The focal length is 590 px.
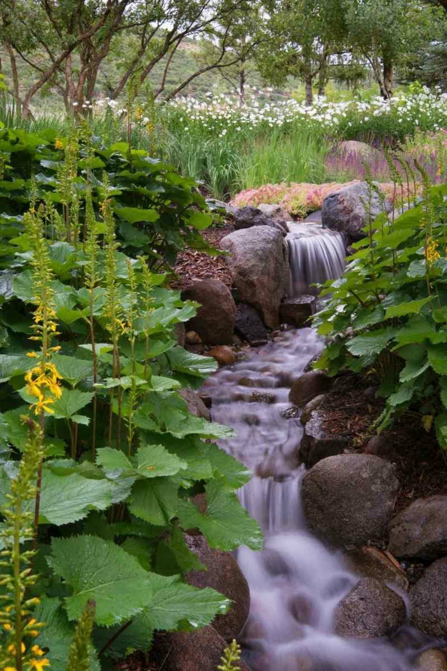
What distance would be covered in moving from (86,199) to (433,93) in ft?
72.9

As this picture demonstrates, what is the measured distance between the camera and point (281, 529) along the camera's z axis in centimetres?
360

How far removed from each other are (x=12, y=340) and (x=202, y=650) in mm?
1318

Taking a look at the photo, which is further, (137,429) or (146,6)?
(146,6)

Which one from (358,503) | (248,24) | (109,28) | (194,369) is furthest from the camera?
(248,24)

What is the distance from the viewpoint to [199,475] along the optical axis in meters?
1.48

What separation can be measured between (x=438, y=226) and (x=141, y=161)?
1.94 meters

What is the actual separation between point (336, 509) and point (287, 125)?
36.3 ft

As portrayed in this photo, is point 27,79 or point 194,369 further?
point 27,79

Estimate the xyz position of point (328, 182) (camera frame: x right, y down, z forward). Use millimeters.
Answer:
(1909, -2790, 10664)

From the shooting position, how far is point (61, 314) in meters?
2.01

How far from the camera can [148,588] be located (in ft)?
3.56

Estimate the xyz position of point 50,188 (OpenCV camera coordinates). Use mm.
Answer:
(-1189, -1010, 4023)

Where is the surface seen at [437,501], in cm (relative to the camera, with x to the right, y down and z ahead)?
(110, 86, 303)

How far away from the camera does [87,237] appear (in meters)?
2.67

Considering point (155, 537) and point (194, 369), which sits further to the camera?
point (194, 369)

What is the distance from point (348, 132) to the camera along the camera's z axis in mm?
14086

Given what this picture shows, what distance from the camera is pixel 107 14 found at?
1389cm

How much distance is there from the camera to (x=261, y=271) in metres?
6.22

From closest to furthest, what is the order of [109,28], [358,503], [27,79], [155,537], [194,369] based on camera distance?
1. [155,537]
2. [194,369]
3. [358,503]
4. [109,28]
5. [27,79]

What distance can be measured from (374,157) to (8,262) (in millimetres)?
9918

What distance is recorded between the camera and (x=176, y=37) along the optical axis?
1725 cm

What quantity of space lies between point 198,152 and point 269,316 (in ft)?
14.6
